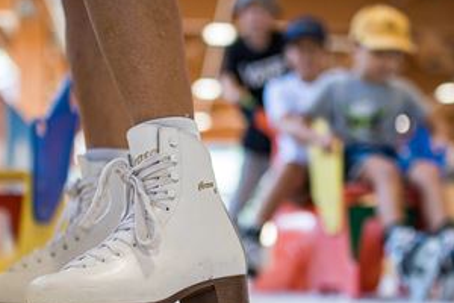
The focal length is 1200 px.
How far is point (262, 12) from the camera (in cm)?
363.5
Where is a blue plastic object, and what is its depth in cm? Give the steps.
Pixel: (53, 153)
Edges: (41, 221), (68, 78)
Apparent size = sqrt((68 - 41)^2 + (221 - 78)^2) = 146 px
True size ≈ 33.2 cm
Depth = focal length * true size / apparent size = 1200 * 33.2 / 146 = 272.9 cm
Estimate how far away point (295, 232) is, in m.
3.582
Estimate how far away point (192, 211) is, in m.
1.678
